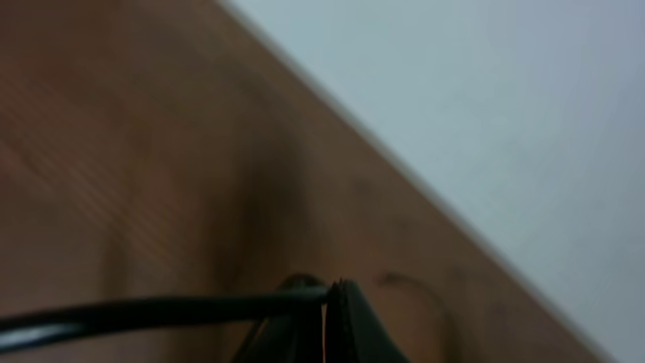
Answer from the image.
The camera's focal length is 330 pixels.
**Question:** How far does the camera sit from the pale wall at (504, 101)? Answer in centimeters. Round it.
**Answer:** ~40 cm

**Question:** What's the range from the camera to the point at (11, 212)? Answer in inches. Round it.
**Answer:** ~11 in

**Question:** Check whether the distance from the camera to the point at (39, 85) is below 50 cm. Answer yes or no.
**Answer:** yes

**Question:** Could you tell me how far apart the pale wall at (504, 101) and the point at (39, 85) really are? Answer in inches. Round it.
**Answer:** ~20 in

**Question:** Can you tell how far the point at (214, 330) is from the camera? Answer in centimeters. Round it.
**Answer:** ~31 cm

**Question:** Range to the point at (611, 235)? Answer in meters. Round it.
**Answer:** ~0.45 m

